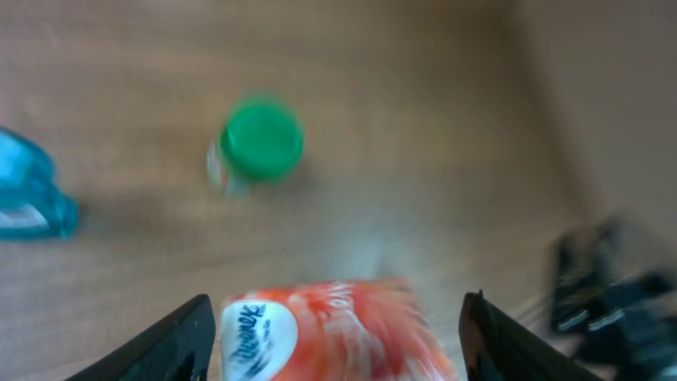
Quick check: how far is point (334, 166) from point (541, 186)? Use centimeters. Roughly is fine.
Roughly 51 cm.
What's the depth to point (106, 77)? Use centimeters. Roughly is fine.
The depth is 32 cm.
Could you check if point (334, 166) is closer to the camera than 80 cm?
Yep.
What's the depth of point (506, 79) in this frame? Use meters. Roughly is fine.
0.77 m.
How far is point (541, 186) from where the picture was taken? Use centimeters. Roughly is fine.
It's 71 cm away.
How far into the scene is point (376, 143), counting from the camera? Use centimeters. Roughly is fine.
It's roughly 48 cm from the lens.
